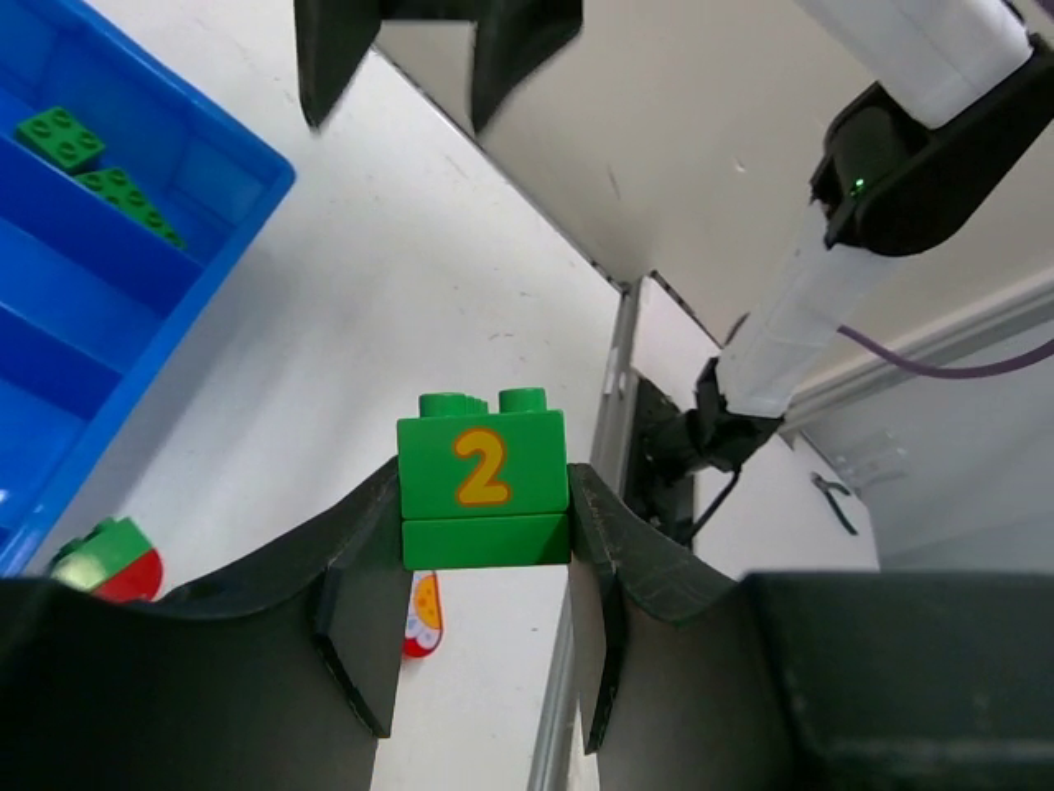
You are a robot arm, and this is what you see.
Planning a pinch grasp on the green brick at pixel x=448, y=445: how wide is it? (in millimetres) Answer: 32mm
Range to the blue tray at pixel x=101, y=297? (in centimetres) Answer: 36.6cm
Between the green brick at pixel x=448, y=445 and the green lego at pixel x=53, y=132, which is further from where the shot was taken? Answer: The green lego
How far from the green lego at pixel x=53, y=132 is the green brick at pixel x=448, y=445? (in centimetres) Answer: 38.7cm
